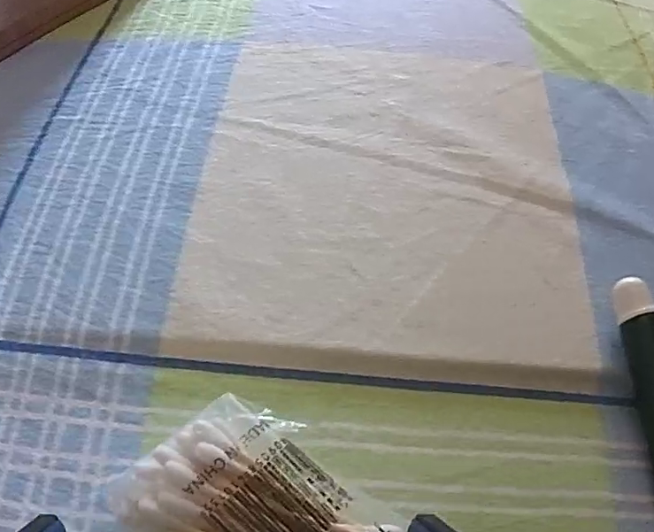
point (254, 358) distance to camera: 8 in
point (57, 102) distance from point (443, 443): 8 in
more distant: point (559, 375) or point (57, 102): point (57, 102)
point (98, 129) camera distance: 10 in
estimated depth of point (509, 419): 8 in
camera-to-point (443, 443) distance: 7 in
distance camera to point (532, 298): 9 in
